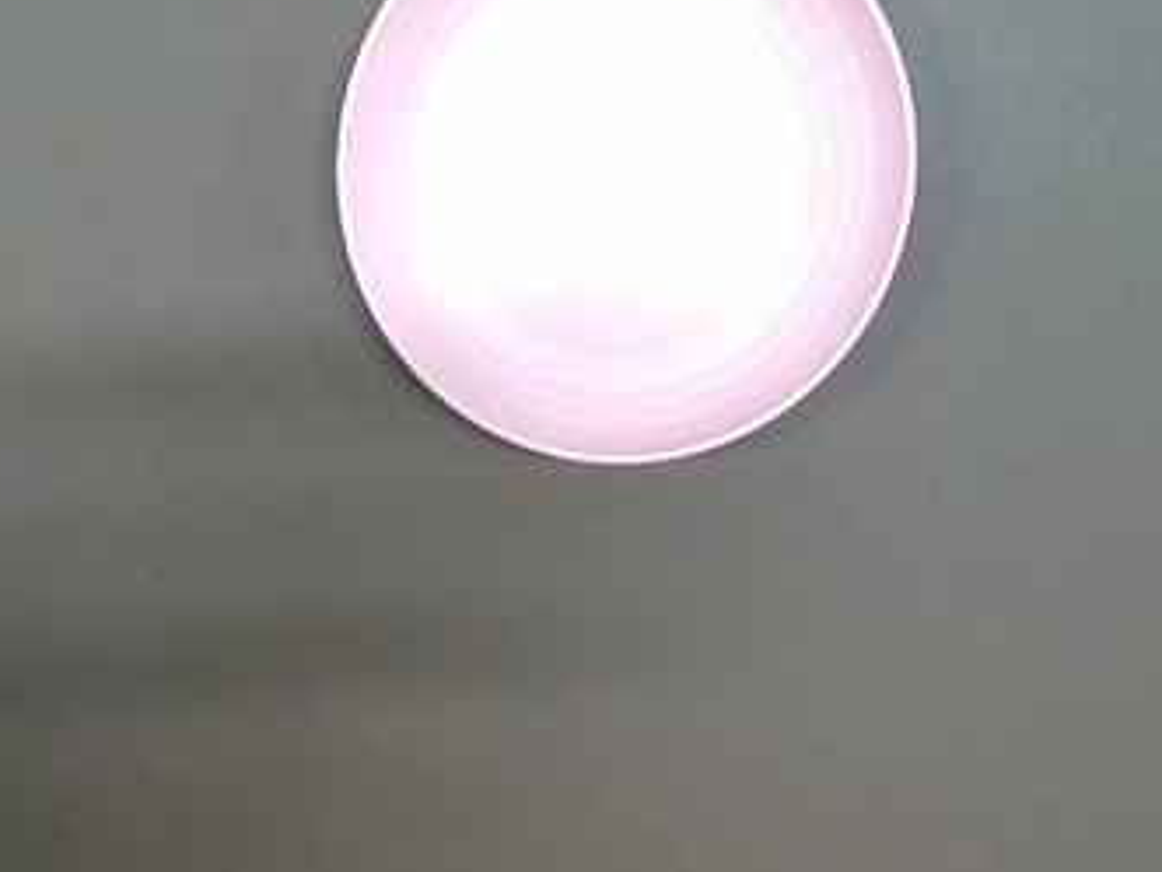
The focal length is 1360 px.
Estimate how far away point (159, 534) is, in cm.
52.8
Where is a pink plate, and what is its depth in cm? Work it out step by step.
Pixel: (628, 127)
Edge pixels: (341, 161), (915, 161)
Size in the image = 915 - 341 = 574 px
Real size ≈ 19.6 cm
Depth = focal length × real size / size in the image = 1360 × 19.6 / 574 = 46.4 cm
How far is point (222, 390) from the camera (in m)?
0.51
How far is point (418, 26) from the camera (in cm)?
45.4
